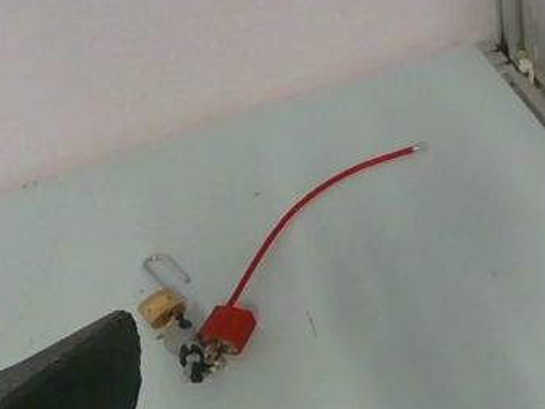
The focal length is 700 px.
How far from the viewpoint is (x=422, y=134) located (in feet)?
2.111

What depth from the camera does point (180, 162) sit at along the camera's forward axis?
725mm

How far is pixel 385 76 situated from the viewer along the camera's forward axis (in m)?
0.736

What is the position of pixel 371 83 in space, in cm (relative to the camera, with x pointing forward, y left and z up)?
(73.6, -10.6, 12.7)

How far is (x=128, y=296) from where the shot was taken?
23.38 inches

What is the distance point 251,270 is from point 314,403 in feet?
0.469

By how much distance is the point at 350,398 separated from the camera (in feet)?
1.485

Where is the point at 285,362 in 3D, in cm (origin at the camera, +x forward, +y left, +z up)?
(49.1, -1.0, -11.3)

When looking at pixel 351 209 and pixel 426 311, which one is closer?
pixel 426 311

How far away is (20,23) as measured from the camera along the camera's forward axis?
0.687 metres

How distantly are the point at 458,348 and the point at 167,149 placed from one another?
406 millimetres

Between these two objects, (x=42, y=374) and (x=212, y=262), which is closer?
(x=42, y=374)

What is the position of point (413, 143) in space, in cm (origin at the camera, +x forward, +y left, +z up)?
(63.9, -13.1, 5.7)

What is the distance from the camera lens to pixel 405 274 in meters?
0.520

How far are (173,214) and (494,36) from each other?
0.399m

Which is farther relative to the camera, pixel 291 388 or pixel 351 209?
pixel 351 209

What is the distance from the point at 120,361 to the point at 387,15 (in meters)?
0.651

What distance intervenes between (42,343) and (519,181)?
412 mm

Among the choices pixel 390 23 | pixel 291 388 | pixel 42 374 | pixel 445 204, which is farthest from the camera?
pixel 390 23

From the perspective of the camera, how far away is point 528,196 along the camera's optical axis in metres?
0.542

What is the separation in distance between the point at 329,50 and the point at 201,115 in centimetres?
15.3

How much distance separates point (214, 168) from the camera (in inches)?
27.44

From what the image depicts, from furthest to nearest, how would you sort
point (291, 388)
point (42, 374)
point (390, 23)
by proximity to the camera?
1. point (390, 23)
2. point (291, 388)
3. point (42, 374)
